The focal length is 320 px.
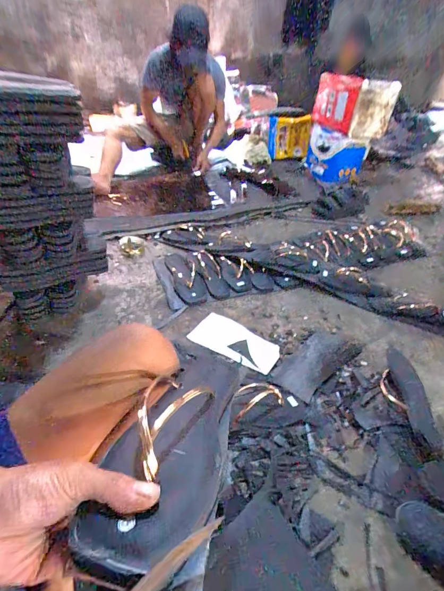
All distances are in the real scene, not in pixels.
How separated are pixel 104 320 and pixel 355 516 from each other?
73.5 centimetres

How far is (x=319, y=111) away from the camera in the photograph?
1.57m

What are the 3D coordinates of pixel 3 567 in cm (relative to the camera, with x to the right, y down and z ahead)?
(-13.9, 17.4, 20.4)

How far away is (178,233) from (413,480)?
3.351 ft

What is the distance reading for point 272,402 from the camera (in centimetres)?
66.9

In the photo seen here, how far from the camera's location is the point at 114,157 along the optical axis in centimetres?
179.5

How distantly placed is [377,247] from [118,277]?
37.13 inches

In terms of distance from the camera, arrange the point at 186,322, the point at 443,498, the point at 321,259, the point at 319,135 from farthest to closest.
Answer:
the point at 319,135, the point at 321,259, the point at 186,322, the point at 443,498

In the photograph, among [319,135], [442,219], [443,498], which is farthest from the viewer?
[319,135]

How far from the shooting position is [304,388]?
73.7 cm

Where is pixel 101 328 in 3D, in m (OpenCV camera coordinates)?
(-0.343, 0.095, 0.912)

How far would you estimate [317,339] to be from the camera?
87.6 cm

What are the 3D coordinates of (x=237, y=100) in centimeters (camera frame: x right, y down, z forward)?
(9.4, -117.3, 192.0)

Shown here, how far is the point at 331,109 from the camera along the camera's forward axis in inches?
59.26

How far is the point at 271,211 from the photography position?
141.6cm

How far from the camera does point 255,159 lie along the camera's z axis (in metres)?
1.79

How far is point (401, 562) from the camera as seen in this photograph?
1.600 ft

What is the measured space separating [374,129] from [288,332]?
3.933 feet

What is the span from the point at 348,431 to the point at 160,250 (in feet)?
2.75

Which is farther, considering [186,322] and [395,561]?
[186,322]

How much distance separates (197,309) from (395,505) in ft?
2.08

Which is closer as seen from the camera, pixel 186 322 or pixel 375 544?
pixel 375 544

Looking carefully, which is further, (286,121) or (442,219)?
(286,121)
